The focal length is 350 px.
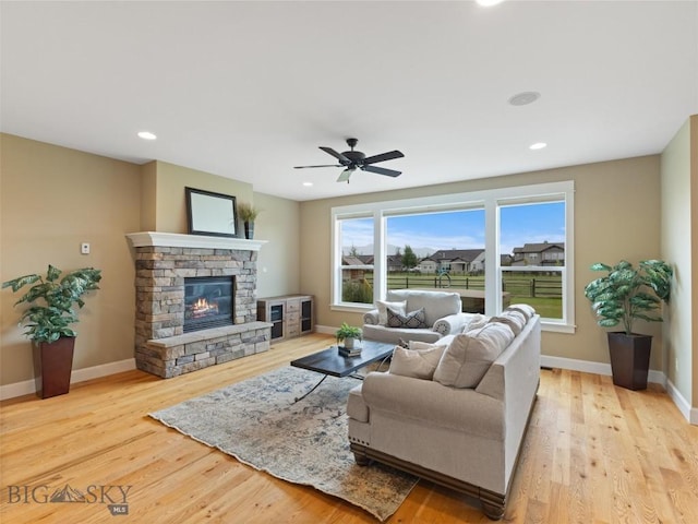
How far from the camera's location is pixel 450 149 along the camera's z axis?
3.88 m

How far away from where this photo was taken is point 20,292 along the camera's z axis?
363cm

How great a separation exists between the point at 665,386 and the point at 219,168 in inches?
234

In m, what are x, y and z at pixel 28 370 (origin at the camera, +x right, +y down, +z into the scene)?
(-3.39, 1.15, 3.68)

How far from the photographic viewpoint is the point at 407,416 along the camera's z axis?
2090 mm

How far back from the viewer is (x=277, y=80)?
2.47 metres

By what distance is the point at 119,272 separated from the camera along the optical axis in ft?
14.4

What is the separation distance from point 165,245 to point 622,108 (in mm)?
4940

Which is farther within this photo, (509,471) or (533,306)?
(533,306)

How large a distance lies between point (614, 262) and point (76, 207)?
21.3 ft

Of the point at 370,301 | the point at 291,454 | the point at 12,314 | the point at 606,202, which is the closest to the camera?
the point at 291,454

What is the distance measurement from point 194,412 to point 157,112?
2680mm

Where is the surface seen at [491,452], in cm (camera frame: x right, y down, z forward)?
(75, 101, 184)

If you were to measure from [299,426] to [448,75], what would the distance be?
2925mm

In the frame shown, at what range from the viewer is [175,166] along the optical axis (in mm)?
4605

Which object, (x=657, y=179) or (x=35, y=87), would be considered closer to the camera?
(x=35, y=87)

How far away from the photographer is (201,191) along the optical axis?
4910 millimetres

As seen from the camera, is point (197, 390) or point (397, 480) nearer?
point (397, 480)

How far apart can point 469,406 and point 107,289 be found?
172 inches

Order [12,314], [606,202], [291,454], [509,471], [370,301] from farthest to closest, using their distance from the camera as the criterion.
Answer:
[370,301]
[606,202]
[12,314]
[291,454]
[509,471]

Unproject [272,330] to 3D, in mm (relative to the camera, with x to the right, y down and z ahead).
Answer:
(-1323, 1173, 5977)

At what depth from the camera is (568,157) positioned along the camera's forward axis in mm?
4184

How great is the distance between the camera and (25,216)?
3656mm
